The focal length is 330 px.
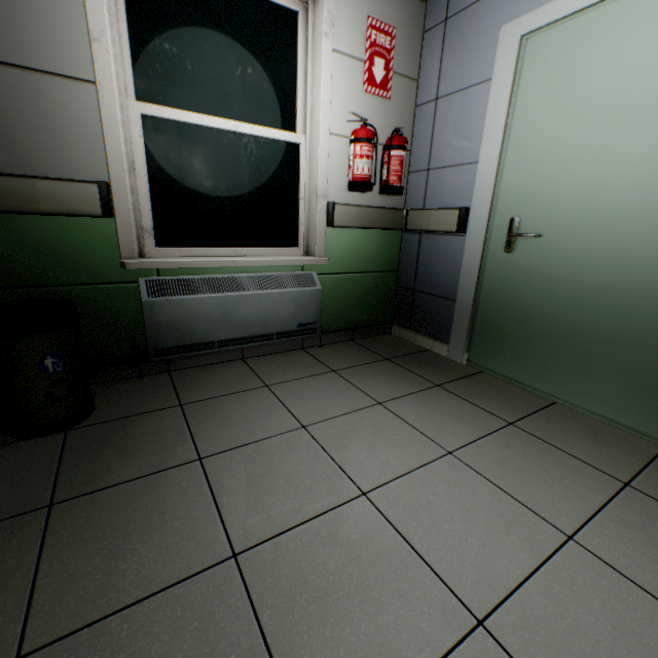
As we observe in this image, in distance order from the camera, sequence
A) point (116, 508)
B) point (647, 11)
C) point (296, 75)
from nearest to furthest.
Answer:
point (116, 508) → point (647, 11) → point (296, 75)

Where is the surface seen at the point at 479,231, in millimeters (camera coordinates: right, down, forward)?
(1055, -681, 2305)

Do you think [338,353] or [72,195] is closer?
[72,195]

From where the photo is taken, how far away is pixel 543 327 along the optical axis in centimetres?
204

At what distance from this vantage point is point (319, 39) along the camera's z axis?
2156 mm

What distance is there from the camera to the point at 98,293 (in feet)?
6.20

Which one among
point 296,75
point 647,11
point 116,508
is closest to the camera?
point 116,508

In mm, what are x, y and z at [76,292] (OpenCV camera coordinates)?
(-1409, -204, 1837)

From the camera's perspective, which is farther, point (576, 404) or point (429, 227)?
point (429, 227)

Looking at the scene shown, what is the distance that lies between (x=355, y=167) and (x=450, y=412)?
177cm

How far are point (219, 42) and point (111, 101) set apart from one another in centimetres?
81

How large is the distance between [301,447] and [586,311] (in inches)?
67.7

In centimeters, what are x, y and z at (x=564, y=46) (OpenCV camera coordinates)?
(127, -152, 177)

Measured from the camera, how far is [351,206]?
2.54m

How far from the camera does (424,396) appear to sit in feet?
6.67

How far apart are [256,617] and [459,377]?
1.87 meters

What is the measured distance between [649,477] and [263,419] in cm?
176

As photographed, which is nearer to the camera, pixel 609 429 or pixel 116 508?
pixel 116 508

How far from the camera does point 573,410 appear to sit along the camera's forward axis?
6.39 ft

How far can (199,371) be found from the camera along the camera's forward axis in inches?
87.7

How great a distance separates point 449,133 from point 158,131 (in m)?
1.98

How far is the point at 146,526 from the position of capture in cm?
109

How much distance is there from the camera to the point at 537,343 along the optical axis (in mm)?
2080
